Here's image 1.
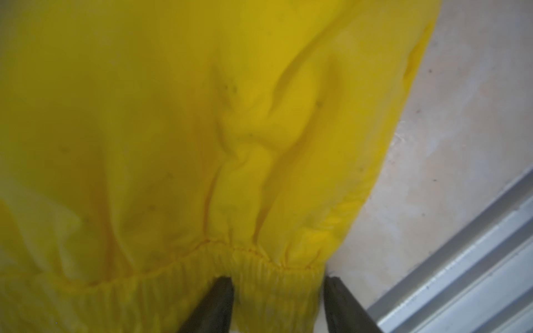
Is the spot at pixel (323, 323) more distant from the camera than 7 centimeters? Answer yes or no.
Yes
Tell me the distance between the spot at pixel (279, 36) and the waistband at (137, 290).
12.4 centimeters
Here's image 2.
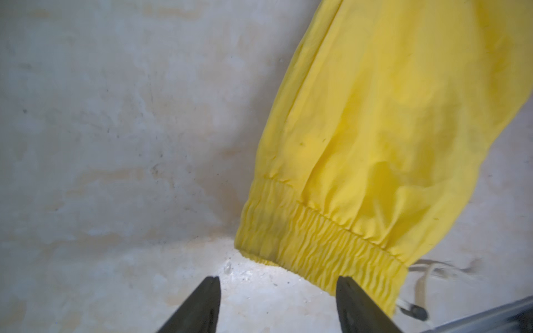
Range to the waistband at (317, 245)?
16.0 centimeters
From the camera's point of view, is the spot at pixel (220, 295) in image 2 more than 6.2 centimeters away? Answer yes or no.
Yes
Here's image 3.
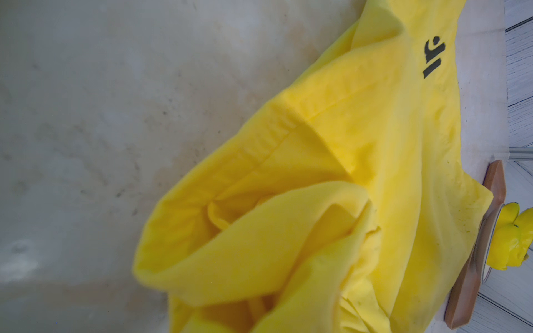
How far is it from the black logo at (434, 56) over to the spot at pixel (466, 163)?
27.4 centimeters
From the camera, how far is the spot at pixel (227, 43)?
8.1 centimeters
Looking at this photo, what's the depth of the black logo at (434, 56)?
18.0 centimeters
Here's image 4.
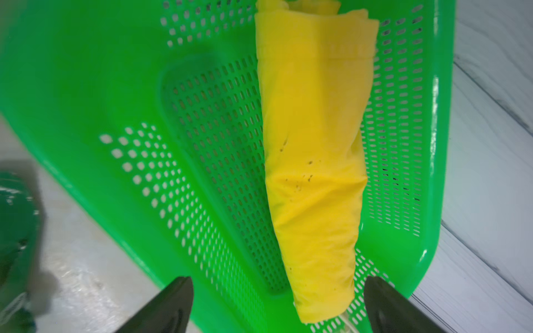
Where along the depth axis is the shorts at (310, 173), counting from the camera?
16.2 centimeters
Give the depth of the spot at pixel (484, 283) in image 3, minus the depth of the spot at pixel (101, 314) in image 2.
40.4 centimeters
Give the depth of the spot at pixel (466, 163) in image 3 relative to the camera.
34.1 centimeters
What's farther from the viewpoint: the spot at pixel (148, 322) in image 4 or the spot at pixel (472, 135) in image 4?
The spot at pixel (472, 135) in image 4
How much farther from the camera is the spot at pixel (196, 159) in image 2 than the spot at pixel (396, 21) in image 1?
9.6 centimeters
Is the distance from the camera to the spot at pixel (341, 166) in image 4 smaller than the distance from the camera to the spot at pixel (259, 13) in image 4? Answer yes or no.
No
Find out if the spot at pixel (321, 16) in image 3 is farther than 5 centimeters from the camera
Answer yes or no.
Yes
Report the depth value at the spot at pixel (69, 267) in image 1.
8.5 centimeters
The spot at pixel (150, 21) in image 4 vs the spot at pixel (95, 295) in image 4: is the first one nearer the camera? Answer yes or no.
Yes
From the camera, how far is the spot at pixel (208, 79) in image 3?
7.9 centimeters
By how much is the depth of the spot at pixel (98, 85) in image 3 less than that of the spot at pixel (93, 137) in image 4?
3.3 centimeters
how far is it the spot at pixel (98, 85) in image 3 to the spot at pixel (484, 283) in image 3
92.3 centimeters
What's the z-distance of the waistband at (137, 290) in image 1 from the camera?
8.7 centimeters
